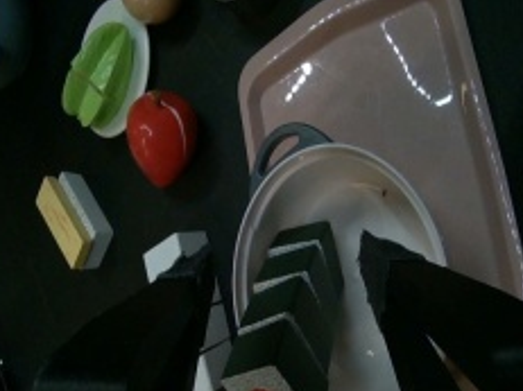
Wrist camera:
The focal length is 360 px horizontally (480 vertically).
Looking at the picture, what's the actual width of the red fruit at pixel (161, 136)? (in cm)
about 5.2 centimetres
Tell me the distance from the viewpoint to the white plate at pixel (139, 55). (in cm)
about 32.6 centimetres
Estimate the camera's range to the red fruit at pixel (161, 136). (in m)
about 0.270 metres
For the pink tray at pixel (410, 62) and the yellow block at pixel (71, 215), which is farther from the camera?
the yellow block
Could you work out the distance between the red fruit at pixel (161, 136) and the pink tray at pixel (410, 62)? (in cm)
about 18.0 centimetres
